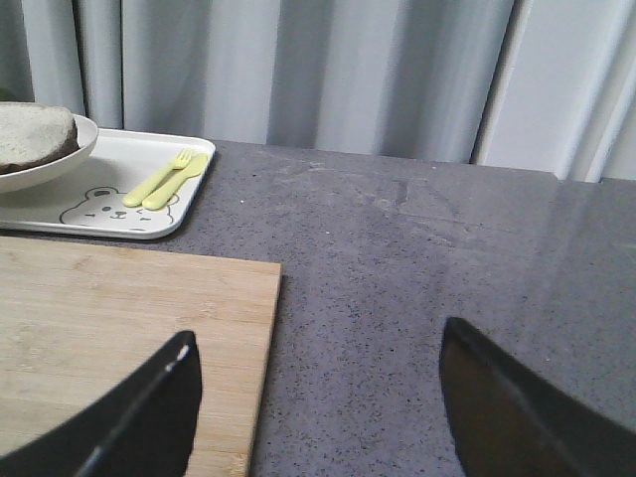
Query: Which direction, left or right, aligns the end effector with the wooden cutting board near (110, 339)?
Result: Left for the wooden cutting board near (110, 339).
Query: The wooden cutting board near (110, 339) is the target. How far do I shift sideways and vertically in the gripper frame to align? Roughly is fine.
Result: It's 15 cm to the left and 13 cm down in the gripper's frame.
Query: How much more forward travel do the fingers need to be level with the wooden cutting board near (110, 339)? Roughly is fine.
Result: 21 cm along the approach axis.
